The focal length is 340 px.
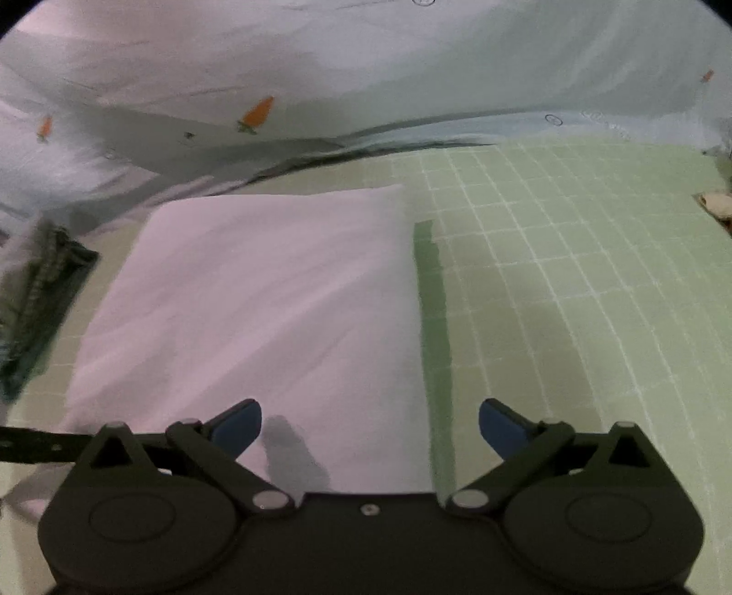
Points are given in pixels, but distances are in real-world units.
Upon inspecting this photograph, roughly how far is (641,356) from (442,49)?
40.1cm

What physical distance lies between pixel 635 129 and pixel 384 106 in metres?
0.45

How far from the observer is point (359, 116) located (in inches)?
15.74

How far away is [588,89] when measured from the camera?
36.1 centimetres

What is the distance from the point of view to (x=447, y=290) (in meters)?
0.27

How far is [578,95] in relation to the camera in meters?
0.37

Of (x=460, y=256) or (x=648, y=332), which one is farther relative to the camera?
(x=460, y=256)

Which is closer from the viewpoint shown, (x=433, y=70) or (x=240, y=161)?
(x=433, y=70)

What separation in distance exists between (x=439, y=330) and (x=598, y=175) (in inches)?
12.82

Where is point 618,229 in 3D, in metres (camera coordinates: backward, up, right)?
(-0.279, 0.092, 0.253)

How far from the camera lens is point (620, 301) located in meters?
0.23

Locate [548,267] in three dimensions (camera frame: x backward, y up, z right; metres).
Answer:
(-0.263, 0.044, 0.148)

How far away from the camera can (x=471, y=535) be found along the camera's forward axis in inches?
1.83

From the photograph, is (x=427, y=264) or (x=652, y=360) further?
(x=427, y=264)

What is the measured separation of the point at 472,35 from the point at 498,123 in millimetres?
149

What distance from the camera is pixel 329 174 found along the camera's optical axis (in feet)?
1.42

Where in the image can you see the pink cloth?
(275, 311)

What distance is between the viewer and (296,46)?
0.31 m
